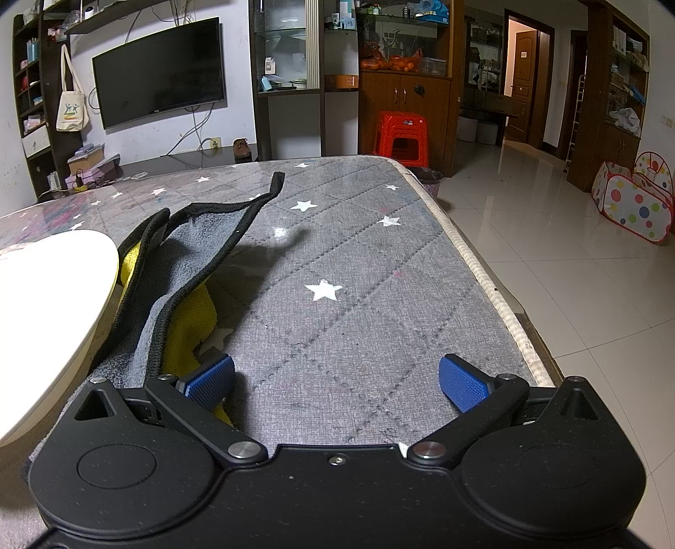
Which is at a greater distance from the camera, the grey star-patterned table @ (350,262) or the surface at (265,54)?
the surface at (265,54)

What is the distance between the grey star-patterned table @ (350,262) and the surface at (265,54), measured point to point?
about 174.7 cm

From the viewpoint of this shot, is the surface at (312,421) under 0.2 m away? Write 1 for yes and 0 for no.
1

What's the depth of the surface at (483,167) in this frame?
about 247.4 cm

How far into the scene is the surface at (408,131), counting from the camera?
about 167.3 cm

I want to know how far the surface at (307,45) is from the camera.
about 130.5 cm

